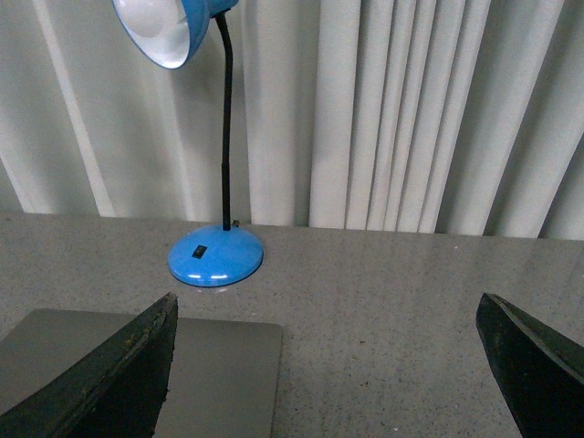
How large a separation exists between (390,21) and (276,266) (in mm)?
356

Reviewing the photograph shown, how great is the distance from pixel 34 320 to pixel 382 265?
46.2 centimetres

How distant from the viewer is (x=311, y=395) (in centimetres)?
35.9

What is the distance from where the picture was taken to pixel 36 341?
40.4cm

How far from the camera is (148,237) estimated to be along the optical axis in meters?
0.60

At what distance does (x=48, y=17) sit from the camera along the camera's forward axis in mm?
473

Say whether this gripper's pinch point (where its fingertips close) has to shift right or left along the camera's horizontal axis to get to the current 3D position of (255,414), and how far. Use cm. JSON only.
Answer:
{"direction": "left", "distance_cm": 4.2}

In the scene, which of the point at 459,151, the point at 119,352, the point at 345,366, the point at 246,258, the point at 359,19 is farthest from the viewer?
the point at 459,151

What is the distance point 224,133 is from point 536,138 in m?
0.46

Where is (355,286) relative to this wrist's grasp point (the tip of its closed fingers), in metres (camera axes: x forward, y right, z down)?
(0.401, 0.079, 0.064)

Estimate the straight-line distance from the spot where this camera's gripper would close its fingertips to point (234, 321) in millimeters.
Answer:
353

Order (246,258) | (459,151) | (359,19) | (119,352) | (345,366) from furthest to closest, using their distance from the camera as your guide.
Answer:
(459,151)
(246,258)
(359,19)
(345,366)
(119,352)

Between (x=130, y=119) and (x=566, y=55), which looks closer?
(x=566, y=55)

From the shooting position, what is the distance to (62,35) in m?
0.49

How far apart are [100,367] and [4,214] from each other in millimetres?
780

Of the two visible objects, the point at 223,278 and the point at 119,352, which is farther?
the point at 223,278

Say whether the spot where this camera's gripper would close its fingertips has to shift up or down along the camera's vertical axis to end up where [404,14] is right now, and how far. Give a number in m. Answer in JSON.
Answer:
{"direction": "up", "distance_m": 0.276}

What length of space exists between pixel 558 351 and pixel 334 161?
1.631 ft

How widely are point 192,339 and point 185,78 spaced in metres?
0.36

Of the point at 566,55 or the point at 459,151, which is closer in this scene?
the point at 566,55

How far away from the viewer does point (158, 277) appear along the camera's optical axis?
51.4cm

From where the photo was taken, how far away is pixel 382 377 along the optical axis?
0.38 m

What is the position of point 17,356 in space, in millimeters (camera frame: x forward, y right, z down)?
(388, -297, 143)

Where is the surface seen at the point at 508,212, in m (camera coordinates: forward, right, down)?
(0.614, 0.368, -0.019)

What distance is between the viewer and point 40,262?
542 mm

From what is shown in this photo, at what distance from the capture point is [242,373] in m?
0.37

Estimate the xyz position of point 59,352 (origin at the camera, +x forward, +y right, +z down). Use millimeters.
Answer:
(392, -254, 141)
